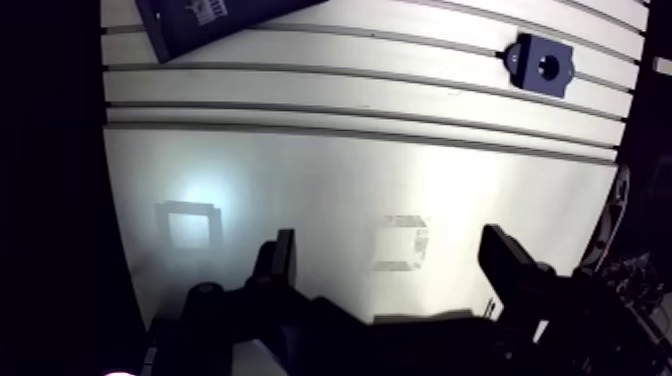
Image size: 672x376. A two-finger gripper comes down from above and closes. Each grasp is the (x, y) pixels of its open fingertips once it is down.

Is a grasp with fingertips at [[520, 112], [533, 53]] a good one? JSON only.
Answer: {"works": false, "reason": "finger_hits_object"}

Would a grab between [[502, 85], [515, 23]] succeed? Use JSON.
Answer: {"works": false, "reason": "slips"}

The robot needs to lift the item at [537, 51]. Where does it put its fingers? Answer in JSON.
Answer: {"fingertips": [[534, 96], [545, 33]]}

